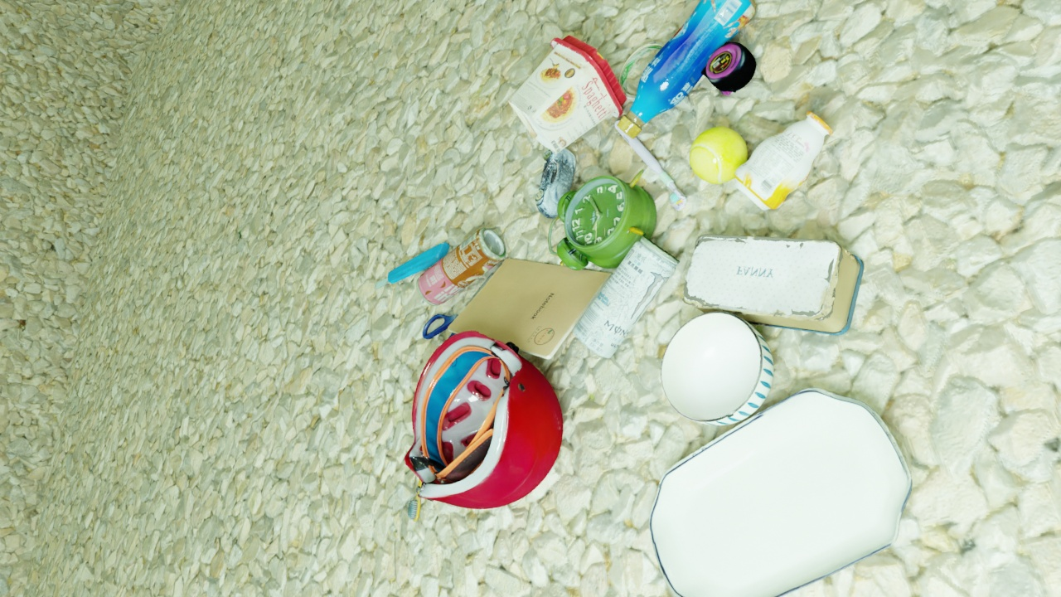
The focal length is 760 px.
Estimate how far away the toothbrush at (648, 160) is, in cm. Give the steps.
Edges: (617, 126), (680, 209)
Physical size across the line of sight ≈ 13.6 cm
Size in the image = sqrt((680 - 617)^2 + (209 - 126)^2) = 104 px
Depth = focal length * physical size / size in the image = 760 * 13.6 / 104 = 99.4 cm
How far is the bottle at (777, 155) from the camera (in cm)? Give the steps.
Edges: (821, 119), (749, 197)
Physical size across the line of sight ≈ 11.6 cm
Size in the image = sqrt((821 - 749)^2 + (197 - 119)^2) = 106 px
Depth = focal length * physical size / size in the image = 760 * 11.6 / 106 = 83.2 cm
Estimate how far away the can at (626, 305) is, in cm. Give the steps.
Edges: (660, 249), (587, 348)
Physical size across the line of sight ≈ 14.9 cm
Size in the image = sqrt((660 - 587)^2 + (348 - 249)^2) = 123 px
Depth = focal length * physical size / size in the image = 760 * 14.9 / 123 = 92.1 cm
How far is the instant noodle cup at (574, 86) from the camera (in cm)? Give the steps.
Edges: (517, 116), (607, 62)
Physical size across the line of sight ≈ 14.5 cm
Size in the image = sqrt((607 - 517)^2 + (116 - 62)^2) = 105 px
Depth = focal length * physical size / size in the image = 760 * 14.5 / 105 = 105.0 cm
